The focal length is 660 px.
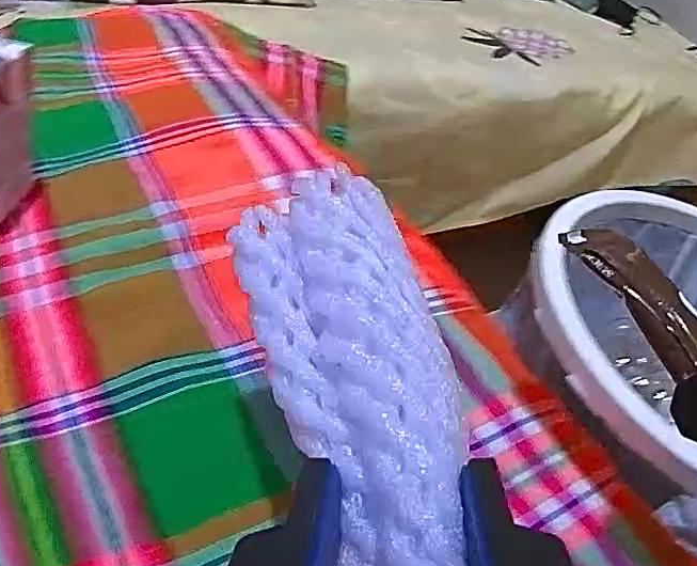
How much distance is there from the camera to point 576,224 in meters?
0.350

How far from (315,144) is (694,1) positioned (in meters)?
1.033

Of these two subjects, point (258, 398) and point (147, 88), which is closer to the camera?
point (258, 398)

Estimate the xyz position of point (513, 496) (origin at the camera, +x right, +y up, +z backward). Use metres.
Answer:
(0.053, -0.070, -0.203)

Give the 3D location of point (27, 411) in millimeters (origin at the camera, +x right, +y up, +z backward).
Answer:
(-102, -39, -189)

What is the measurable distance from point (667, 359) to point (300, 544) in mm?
125

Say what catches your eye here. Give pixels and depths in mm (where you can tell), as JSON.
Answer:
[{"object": "plaid cloth", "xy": [156, 241], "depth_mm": 255}, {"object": "white foam fruit net", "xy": [353, 382]}]

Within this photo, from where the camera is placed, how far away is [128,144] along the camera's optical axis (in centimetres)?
30.0

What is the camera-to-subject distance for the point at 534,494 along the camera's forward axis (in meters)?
0.205

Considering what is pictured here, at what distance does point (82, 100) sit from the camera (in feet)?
1.051

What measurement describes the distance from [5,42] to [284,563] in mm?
228

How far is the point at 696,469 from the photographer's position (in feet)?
0.748

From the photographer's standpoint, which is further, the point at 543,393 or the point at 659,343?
the point at 543,393

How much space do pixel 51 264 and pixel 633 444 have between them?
0.788 ft

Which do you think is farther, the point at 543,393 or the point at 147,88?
the point at 147,88

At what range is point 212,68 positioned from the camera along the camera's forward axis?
372 mm

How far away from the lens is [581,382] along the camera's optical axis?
10.37 inches

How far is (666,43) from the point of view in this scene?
0.996 meters
